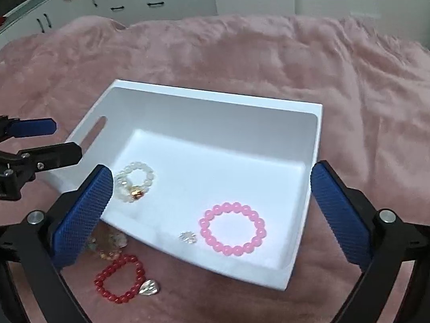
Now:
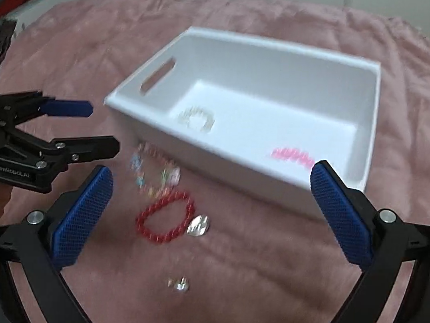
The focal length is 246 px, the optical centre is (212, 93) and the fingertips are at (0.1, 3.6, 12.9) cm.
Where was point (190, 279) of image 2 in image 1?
out of view
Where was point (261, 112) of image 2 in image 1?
[200, 162]
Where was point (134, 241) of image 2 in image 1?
[97, 301]
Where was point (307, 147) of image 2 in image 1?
[249, 200]
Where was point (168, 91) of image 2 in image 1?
[106, 147]
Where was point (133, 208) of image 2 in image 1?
[91, 270]
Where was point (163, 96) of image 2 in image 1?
[102, 155]
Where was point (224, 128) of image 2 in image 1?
[164, 185]
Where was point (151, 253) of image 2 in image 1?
[114, 313]
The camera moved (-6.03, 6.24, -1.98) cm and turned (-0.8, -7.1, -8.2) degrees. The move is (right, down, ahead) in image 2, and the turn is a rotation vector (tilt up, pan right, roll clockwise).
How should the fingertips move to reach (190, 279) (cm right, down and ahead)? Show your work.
Match in image 1: out of view, so can't triangulate
Depth by eye ≈ 19.2 cm
Right of the camera ≈ -2.2 cm
Down from the camera ≈ 18.3 cm
Offset = (right, down, depth) - fingertips = (-2.2, 18.3, 19.2) - (0.1, 3.6, 12.9) = (-2.3, 14.7, 6.3) cm
Would the fingertips close on that exact spot? no
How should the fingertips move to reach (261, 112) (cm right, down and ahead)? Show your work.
Match in image 1: (200, 162)
Lens distortion: small
Without the rotation = (200, 162) rotated by (0.8, 7.1, 8.2) degrees = (221, 158)
Parallax in y = 158 - 112 = 46 px
Pixels from centre = 158 - 93 = 65 px
Depth = (focal length × move down - pixels from centre × move ahead) / parallax = (246 × 6.24 - 65 × (-1.98)) / 46 = (1535.04 - (-128.7)) / 46 = 1663.74 / 46 = 36.2 cm
Right of the camera = (x - centre x) × depth / focal length = (261 - 212) × 36.2 / 246 = 7.2 cm
Down from the camera = (y - centre y) × depth / focal length = (112 - 93) × 36.2 / 246 = 2.8 cm
Offset = (right, down, depth) - fingertips = (7.2, 2.8, 36.2) - (0.1, 3.6, 12.9) = (7.1, -0.8, 23.3) cm
Would the fingertips close on that exact spot? no
